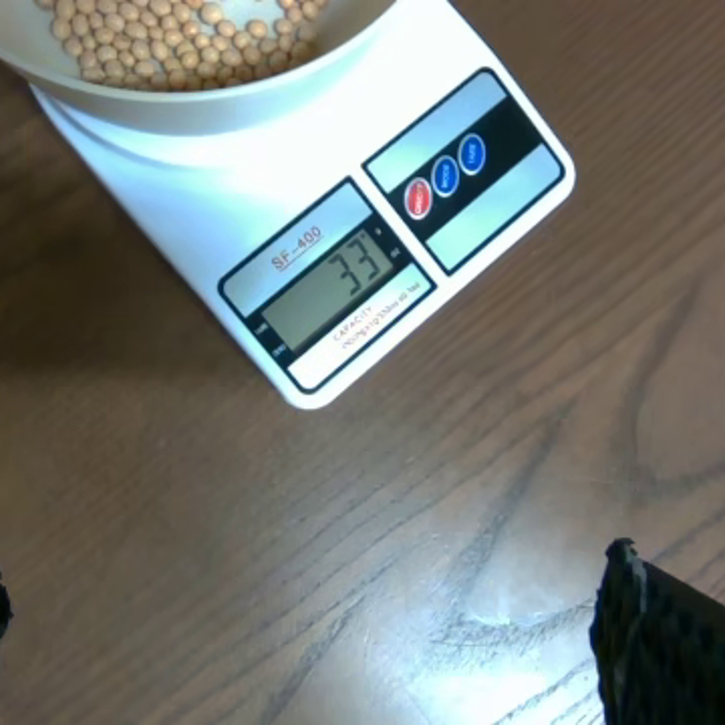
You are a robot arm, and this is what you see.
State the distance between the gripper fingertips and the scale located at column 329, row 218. 18 centimeters.
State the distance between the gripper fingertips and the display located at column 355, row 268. 17 centimeters.
